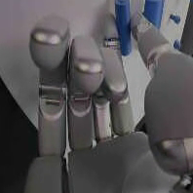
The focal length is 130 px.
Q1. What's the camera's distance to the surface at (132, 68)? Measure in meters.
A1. About 0.209 meters.

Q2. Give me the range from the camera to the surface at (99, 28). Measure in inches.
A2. About 5.1 inches.

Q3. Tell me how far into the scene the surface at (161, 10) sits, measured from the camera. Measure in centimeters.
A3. About 12.3 centimeters.

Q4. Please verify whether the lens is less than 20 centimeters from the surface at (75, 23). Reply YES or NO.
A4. YES.

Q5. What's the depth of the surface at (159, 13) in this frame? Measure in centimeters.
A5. About 12.5 centimeters.

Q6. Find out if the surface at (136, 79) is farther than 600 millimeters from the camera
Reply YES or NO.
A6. NO.

